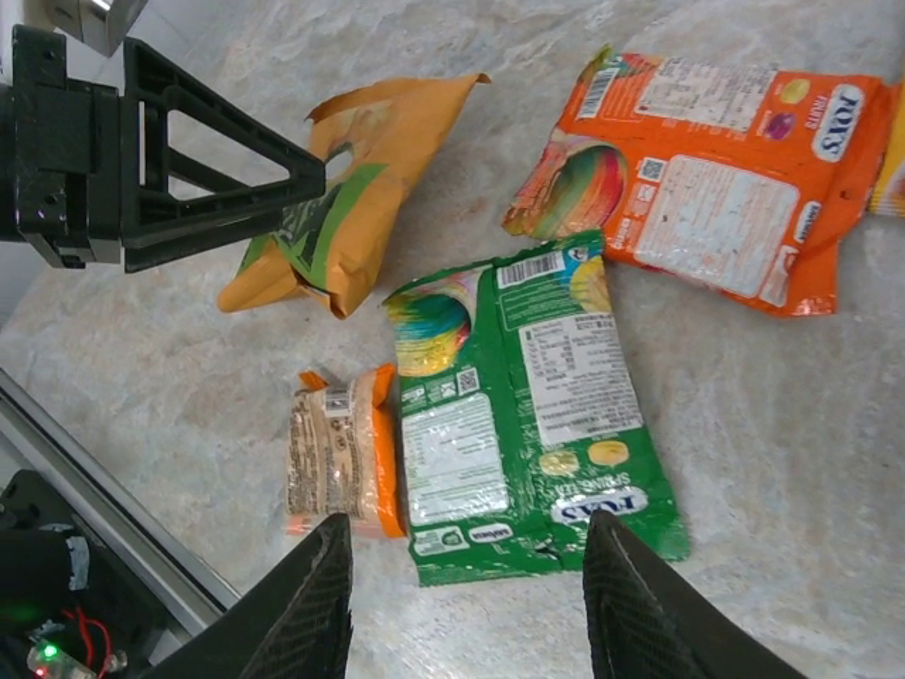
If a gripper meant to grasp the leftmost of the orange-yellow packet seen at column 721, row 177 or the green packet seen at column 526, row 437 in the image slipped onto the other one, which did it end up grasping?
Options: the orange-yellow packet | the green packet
the orange-yellow packet
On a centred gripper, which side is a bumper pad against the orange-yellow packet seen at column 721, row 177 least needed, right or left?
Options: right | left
left
